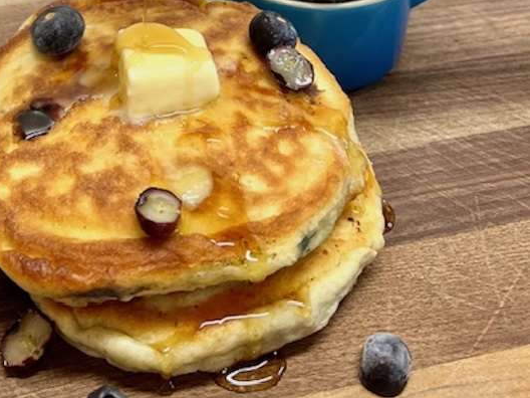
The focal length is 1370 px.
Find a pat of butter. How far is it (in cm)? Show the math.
Position in the image: (163, 70)
Endpoints: (113, 57), (219, 84)
Size in the image = sqrt((219 - 113)^2 + (84 - 57)^2) = 109 px
Physical size ≈ 3.5 cm
Depth = focal length * physical size / size in the image = 1370 * 3.5 / 109 = 44.0 cm
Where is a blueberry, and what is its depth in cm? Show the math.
Position in the image: (384, 364)
Endpoints: (383, 332), (387, 397)
Size in the image = sqrt((387 - 383)^2 + (397 - 332)^2) = 65 px
Physical size ≈ 2.0 cm
Depth = focal length * physical size / size in the image = 1370 * 2.0 / 65 = 42.2 cm
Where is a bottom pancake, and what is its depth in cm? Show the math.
Position in the image: (229, 306)
Endpoints: (90, 354), (382, 242)
Size in the image = sqrt((382 - 90)^2 + (354 - 242)^2) = 313 px
Physical size ≈ 9.5 cm
Depth = focal length * physical size / size in the image = 1370 * 9.5 / 313 = 41.6 cm
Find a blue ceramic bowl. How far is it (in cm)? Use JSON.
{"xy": [328, 25], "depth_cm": 51.2}
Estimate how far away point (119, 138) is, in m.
0.435
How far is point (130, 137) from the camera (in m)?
0.435
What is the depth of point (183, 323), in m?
0.412
